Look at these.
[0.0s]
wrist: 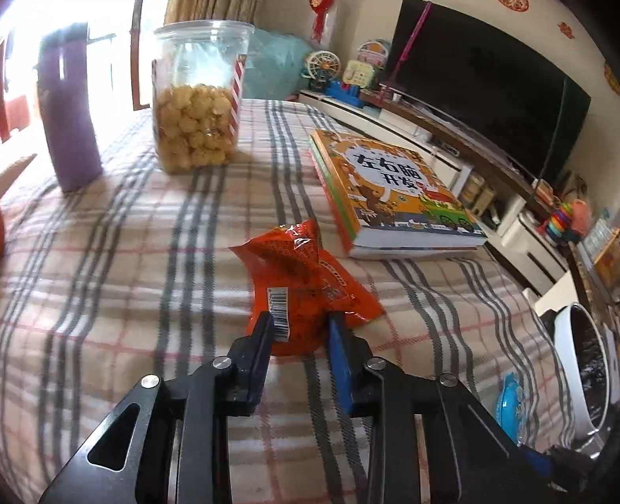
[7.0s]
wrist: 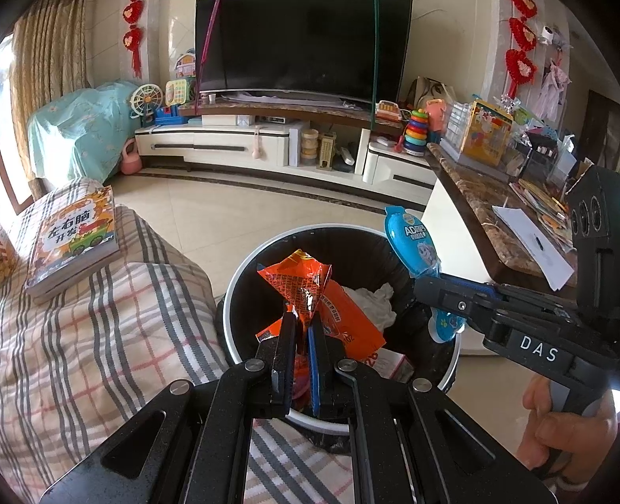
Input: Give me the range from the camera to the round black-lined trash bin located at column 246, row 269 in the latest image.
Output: Approx. 210 mm
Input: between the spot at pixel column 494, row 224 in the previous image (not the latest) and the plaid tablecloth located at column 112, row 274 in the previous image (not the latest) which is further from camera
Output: The spot at pixel column 494, row 224 in the previous image (not the latest)
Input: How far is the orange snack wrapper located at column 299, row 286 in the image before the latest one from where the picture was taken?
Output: Approx. 105 mm
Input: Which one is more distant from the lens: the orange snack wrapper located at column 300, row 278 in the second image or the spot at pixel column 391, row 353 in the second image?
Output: The spot at pixel column 391, row 353 in the second image
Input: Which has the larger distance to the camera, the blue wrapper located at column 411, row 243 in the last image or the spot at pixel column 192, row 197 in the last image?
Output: The spot at pixel column 192, row 197 in the last image
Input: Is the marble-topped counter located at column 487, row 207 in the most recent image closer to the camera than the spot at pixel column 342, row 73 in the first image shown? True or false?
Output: True
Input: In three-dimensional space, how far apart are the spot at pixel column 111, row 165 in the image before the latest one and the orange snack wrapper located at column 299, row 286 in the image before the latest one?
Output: Approx. 272 mm
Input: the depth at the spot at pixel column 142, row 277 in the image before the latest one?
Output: Approx. 129 mm
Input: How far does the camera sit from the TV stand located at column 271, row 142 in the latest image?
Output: Approx. 1182 mm
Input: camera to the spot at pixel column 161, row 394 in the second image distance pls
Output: Approx. 58 mm
